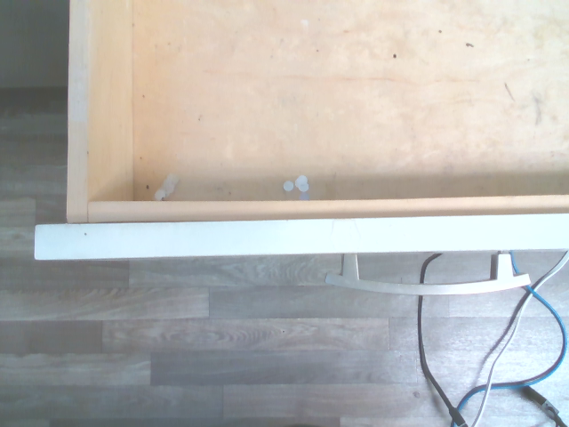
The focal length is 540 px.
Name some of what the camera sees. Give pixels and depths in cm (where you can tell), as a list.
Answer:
- drawer floor [356, 88]: 41.0 cm
- handle [427, 288]

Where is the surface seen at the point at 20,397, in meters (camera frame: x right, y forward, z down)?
(-0.542, 1.110, 0.384)

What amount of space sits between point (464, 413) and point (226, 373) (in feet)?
1.58

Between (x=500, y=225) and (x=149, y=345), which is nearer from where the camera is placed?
(x=500, y=225)

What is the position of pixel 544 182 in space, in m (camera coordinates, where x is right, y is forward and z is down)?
(0.192, 0.403, -0.020)

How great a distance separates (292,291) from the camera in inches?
43.57

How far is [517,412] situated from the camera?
1.08 m

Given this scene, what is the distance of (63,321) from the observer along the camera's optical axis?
1.12m

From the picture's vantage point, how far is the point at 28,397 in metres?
1.11

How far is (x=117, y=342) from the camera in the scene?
111.0cm

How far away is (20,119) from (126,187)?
0.90 meters

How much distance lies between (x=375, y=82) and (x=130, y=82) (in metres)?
0.18

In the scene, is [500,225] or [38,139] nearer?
[500,225]

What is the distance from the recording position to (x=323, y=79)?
0.41 m

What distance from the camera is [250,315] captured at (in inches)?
43.50

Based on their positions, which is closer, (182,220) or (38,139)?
(182,220)

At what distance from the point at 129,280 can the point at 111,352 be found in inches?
5.89

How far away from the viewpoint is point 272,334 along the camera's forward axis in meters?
1.10
